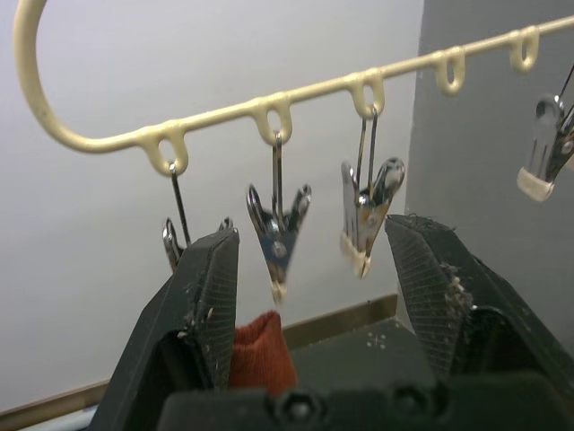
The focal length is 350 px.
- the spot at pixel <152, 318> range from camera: 6.7 centimetres
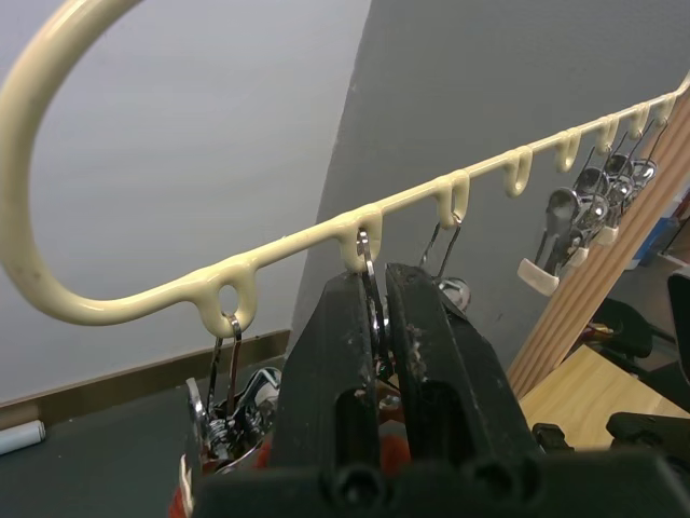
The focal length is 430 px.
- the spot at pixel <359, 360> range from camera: 6.8 centimetres
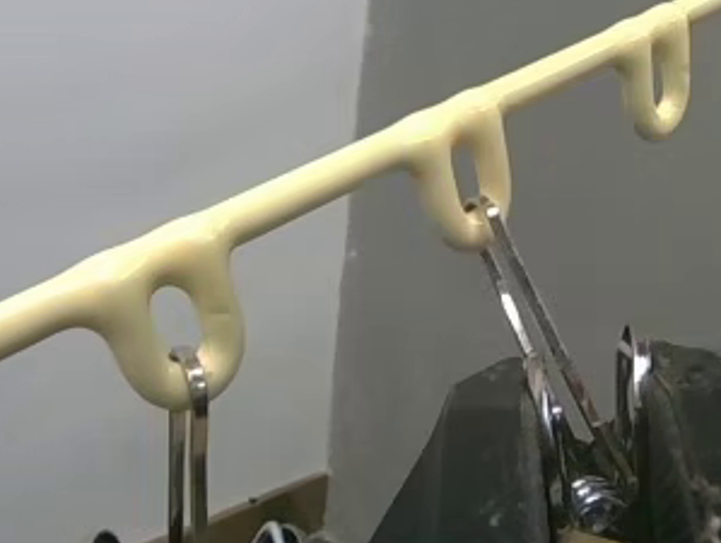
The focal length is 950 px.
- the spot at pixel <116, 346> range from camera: 10.6 centimetres
